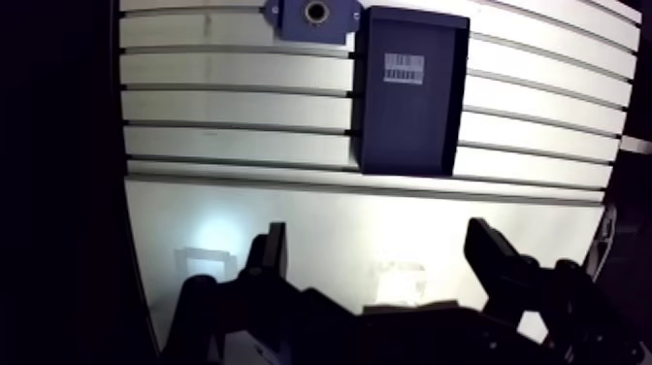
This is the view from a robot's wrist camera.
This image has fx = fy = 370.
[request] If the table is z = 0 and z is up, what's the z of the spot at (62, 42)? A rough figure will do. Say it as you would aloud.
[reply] Seven centimetres
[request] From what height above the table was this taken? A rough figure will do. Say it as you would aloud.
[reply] Forty-seven centimetres
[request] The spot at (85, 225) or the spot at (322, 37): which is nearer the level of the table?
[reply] The spot at (322, 37)
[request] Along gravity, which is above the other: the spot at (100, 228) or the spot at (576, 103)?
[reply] The spot at (100, 228)
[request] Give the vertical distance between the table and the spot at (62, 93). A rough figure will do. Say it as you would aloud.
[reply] Seven centimetres
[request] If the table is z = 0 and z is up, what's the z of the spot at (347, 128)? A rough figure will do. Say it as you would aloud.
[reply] Zero centimetres
